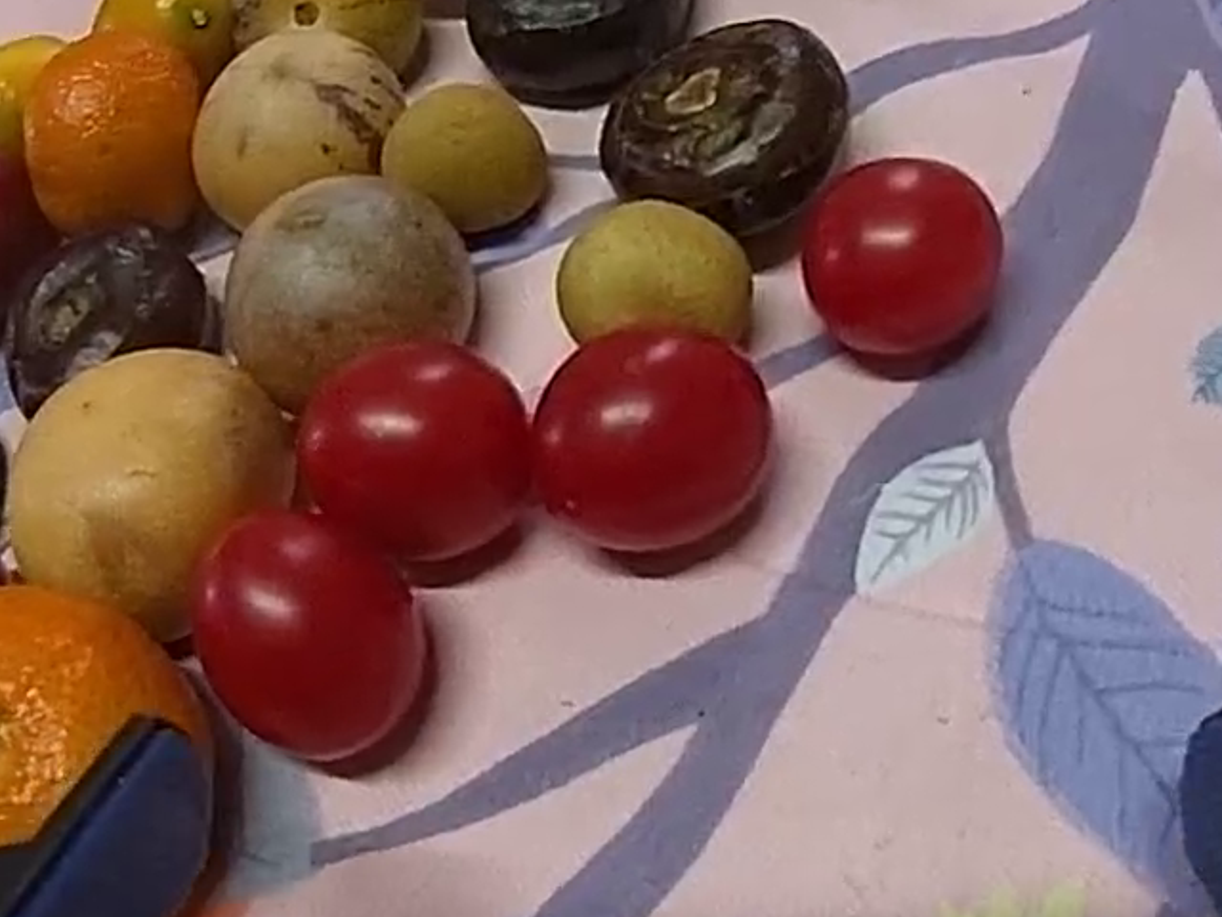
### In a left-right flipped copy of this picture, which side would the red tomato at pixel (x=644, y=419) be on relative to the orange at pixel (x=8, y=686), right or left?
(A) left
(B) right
(A)

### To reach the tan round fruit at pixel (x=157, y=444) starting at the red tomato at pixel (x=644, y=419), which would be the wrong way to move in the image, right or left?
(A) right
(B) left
(A)

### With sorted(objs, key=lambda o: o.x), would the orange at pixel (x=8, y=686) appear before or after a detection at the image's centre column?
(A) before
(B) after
(A)

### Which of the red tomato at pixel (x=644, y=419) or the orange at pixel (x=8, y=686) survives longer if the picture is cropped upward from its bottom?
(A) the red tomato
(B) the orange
(A)

